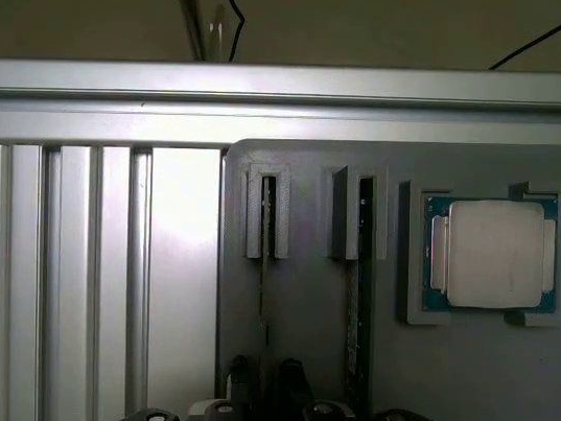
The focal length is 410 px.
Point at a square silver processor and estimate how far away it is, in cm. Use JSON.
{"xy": [494, 247], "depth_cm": 15.8}
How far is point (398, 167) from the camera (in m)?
0.169
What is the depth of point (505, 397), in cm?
17.1
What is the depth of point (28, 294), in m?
0.181
